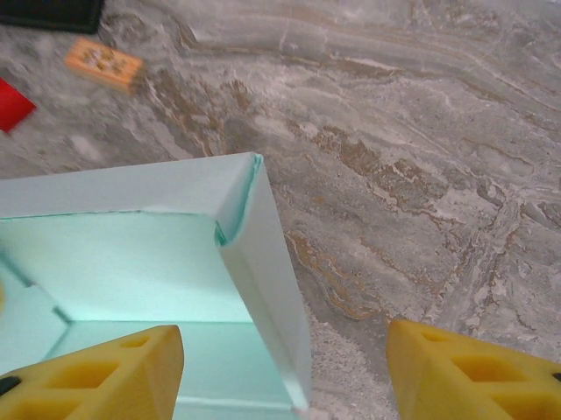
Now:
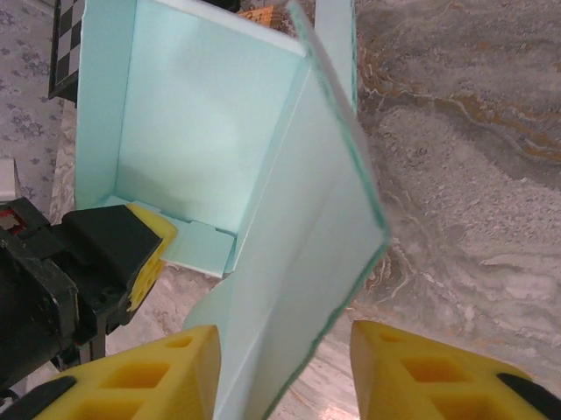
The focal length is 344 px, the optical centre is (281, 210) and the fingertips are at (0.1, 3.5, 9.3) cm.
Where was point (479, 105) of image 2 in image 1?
[307, 249]
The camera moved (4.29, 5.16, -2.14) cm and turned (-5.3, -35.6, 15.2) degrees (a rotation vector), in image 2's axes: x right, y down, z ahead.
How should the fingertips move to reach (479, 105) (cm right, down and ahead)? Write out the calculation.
Match in image 1: (307, 249)
Lens distortion: small
With the camera's turn undone = (307, 249) rotated by (5.3, 35.6, -15.2) degrees = (574, 178)
Disparity in x = 574 - 479 = 95 px
Pixels from centre = 574 - 281 = 293 px
Depth = (focal length * move right - pixels from centre * move ahead) / disparity = (344 * 4.29 - 293 * (-2.14)) / 95 = (1475.76 - (-627.02)) / 95 = 2102.78 / 95 = 22.1 cm
Right of the camera ≈ 12.9 cm
Down from the camera ≈ -6.9 cm
From the fingertips = (right, down, depth) - fingertips = (12.9, -6.9, 22.1) - (0.1, 3.5, 9.3) = (12.8, -10.4, 12.8) cm
Would the fingertips close on that exact spot? no
